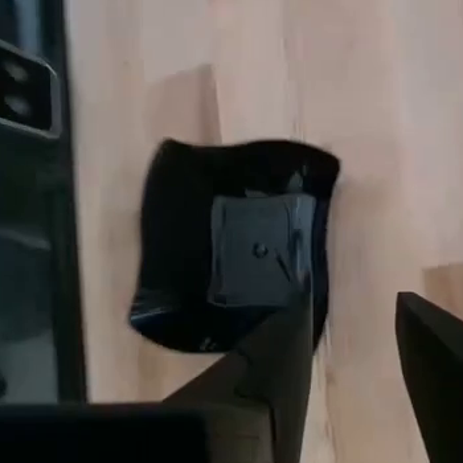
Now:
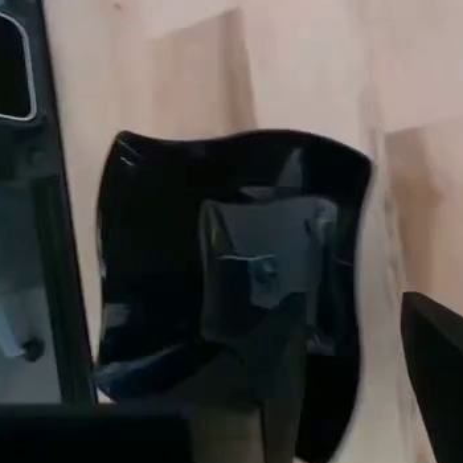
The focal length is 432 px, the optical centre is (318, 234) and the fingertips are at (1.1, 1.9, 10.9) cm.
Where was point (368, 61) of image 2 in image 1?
[297, 99]
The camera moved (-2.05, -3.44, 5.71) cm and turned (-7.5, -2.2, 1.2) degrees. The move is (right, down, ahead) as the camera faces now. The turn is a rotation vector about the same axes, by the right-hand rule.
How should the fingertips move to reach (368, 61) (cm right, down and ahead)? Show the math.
Match in image 1: (297, 99)
Lens distortion: small
Without the rotation = (297, 99) rotated by (7.5, 2.2, -1.2) degrees = (309, 34)
Shift in x = 309 − 368 = -59 px
Pixels from centre = 309 − 318 = -9 px
Depth = (focal length × move right − pixels from centre × move ahead) ÷ shift = (432 × (-2.05) − (-9) × 5.71) ÷ (-59) = (-885.6 − (-51.39)) ÷ (-59) = -834.21 ÷ (-59) = 14.1 cm
Right of the camera = (x − centre x) × depth ÷ focal length = (368 − 318) × 14.1 ÷ 432 = 1.6 cm
Down from the camera = (y − centre y) × depth ÷ focal length = (61 − 234) × 14.1 ÷ 432 = -5.6 cm
From the fingertips = (right, down, depth) − fingertips = (1.6, -5.6, 14.1) − (1.1, 1.9, 10.9) = (0.5, -7.5, 3.2) cm
Between the fingers? no
